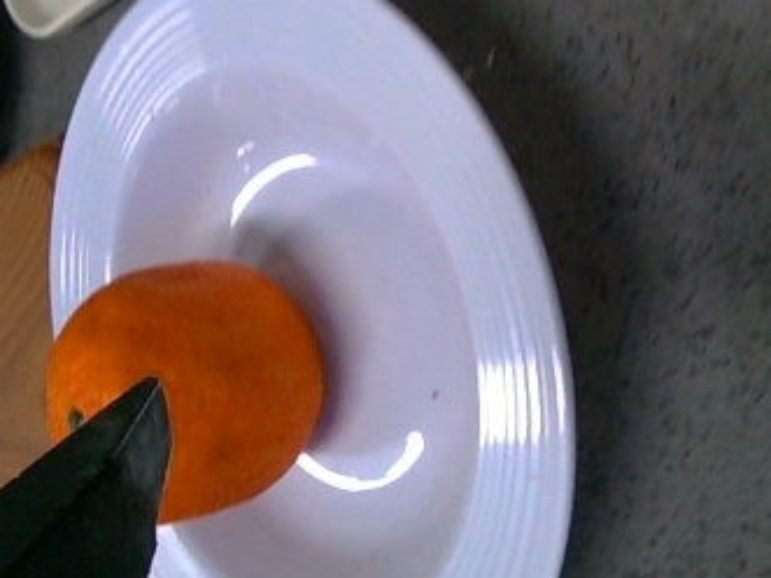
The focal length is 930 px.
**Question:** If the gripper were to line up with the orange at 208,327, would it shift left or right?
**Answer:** left

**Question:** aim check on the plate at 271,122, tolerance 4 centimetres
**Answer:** nope

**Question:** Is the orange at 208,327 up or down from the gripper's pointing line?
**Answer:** down

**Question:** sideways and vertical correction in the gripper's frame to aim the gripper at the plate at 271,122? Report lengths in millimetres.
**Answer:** 64 millimetres left and 52 millimetres down

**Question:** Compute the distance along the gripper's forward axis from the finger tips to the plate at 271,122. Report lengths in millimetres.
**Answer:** about 177 millimetres

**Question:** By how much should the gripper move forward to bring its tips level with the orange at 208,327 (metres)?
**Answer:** about 0.126 metres

